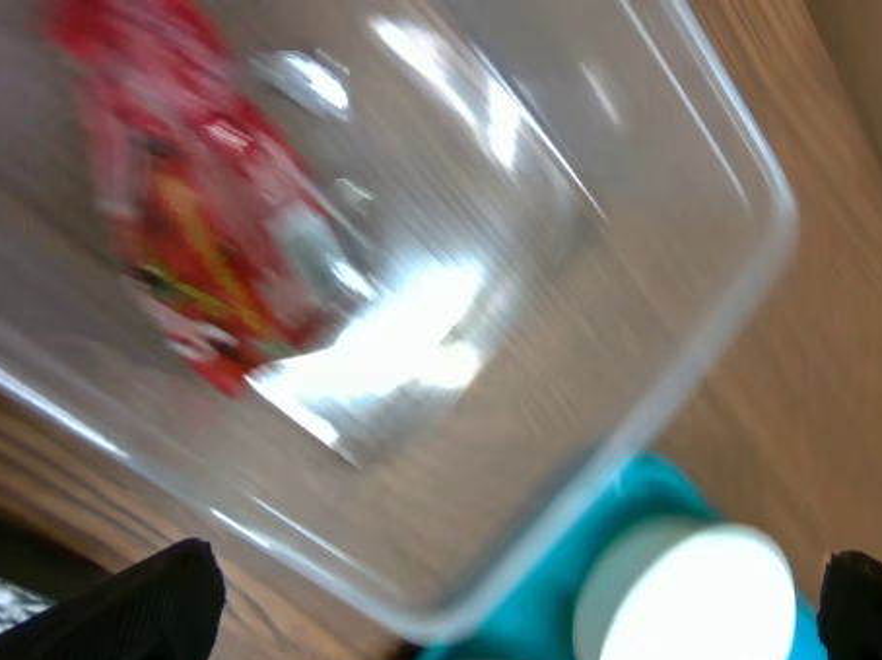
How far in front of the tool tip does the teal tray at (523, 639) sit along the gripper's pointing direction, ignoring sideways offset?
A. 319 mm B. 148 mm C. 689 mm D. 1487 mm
B
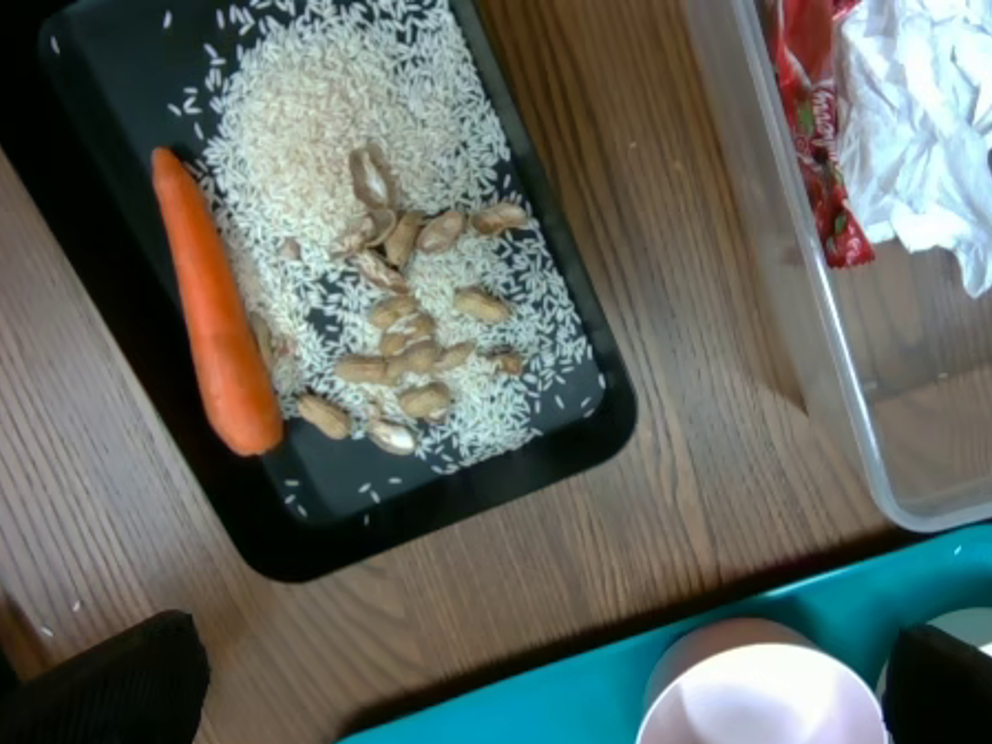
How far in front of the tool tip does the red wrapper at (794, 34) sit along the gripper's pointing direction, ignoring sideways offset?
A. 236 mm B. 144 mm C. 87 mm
A
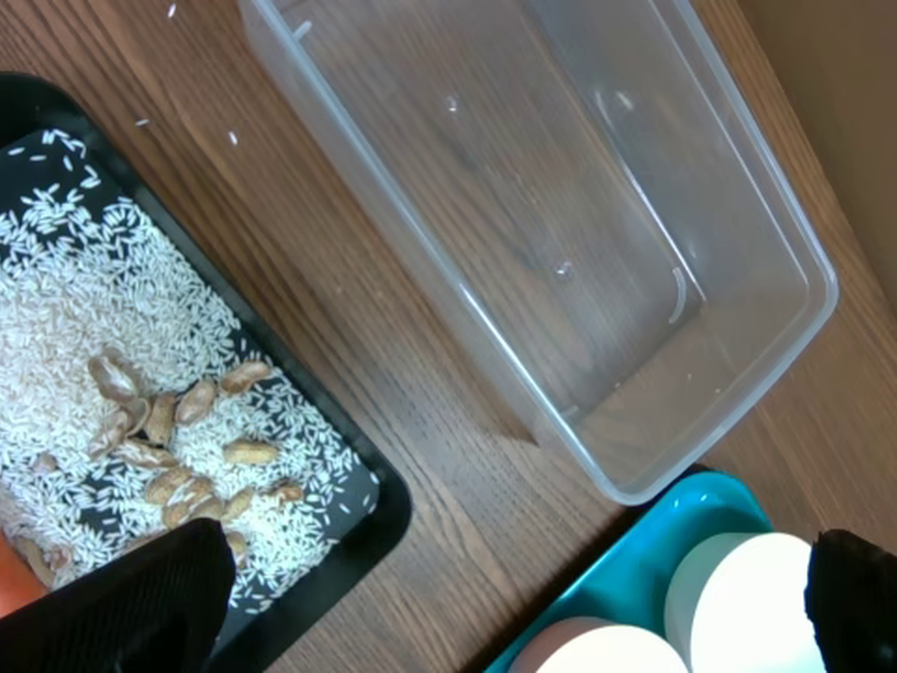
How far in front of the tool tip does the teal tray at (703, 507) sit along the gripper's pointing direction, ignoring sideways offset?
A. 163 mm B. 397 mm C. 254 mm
C
